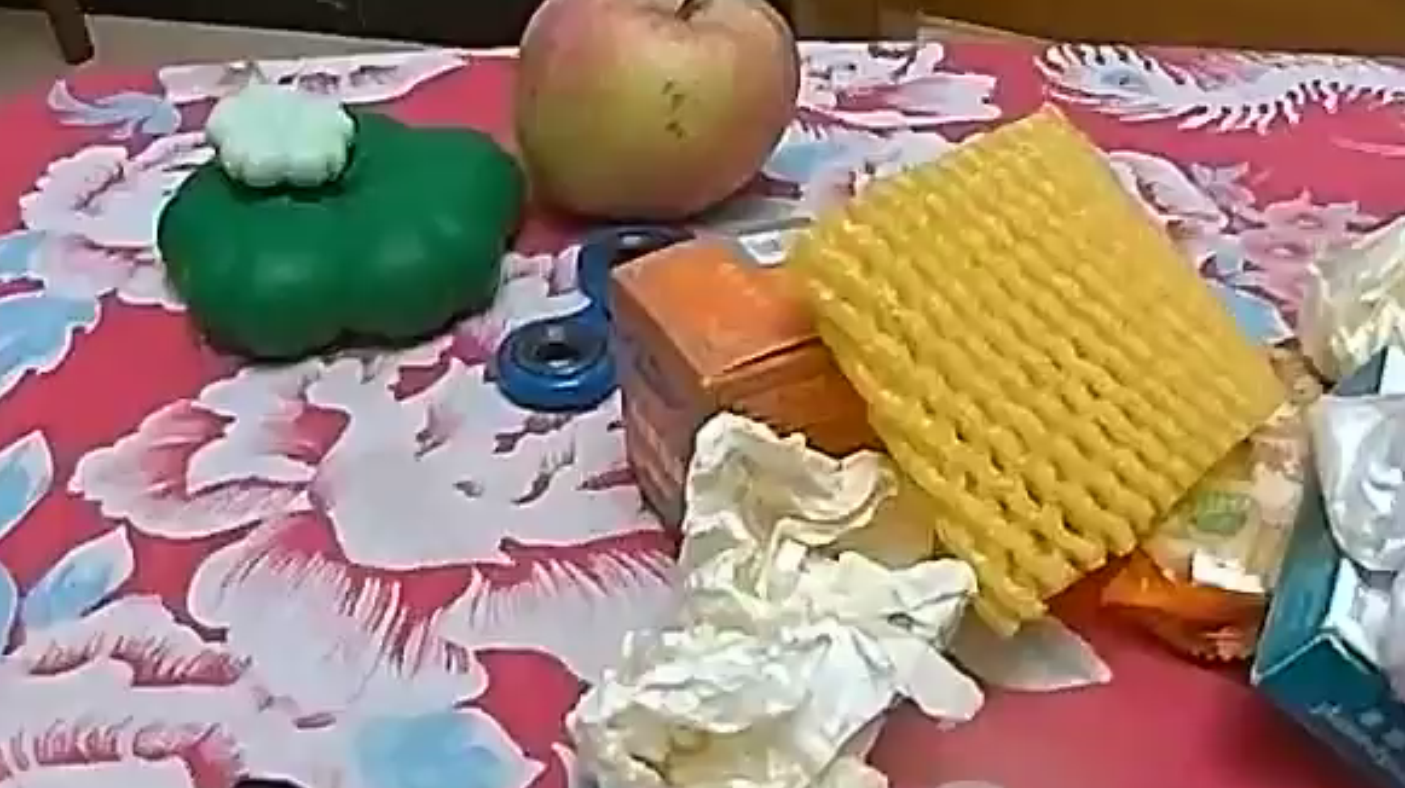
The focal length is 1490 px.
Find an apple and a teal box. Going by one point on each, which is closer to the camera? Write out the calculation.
Apple: at (654, 85), depth ~ 35.1 cm
Teal box: at (1350, 699), depth ~ 22.7 cm
Comparison: 22.7 < 35.1
Closer to the camera: teal box
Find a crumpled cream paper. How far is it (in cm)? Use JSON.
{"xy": [767, 661], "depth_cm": 21.5}
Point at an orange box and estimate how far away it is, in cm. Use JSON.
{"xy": [717, 361], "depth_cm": 25.5}
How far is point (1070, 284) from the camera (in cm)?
26.8
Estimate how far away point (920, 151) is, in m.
0.436
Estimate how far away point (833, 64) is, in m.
0.487
